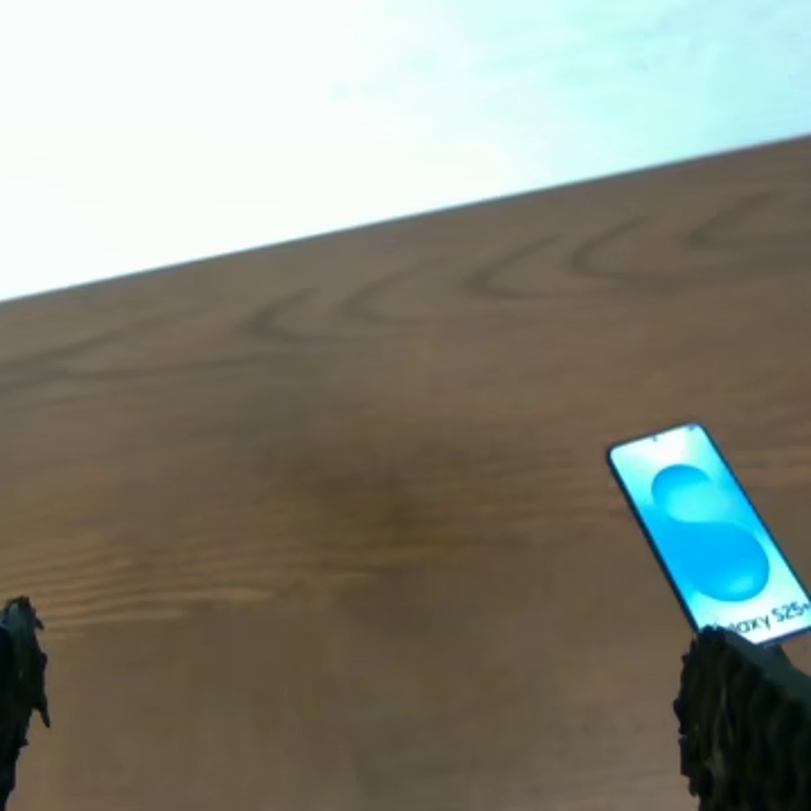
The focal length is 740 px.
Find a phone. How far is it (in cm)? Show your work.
Position in the image: (740, 589)
Edge pixels: (643, 438), (770, 642)
Span in pixels = √((770 - 643)² + (642 - 438)²) = 240 px
Real span ≈ 15.6 cm
Distance from the camera = focal length · real span / span in pixels = 740 · 15.6 / 240 = 48.1 cm
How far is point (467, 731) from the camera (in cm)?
44.8
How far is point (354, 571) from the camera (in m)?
0.514
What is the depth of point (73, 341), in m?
0.666
